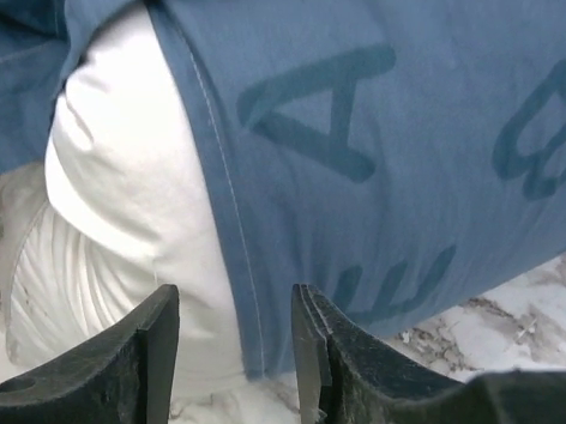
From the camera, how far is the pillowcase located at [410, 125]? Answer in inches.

roughly 6.9 in

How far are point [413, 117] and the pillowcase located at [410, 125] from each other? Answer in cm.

roughly 0.3 cm

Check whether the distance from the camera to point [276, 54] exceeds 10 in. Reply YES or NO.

NO

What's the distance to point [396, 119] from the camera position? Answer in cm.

roughly 17.4 cm

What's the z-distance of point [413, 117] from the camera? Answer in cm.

roughly 17.6 cm

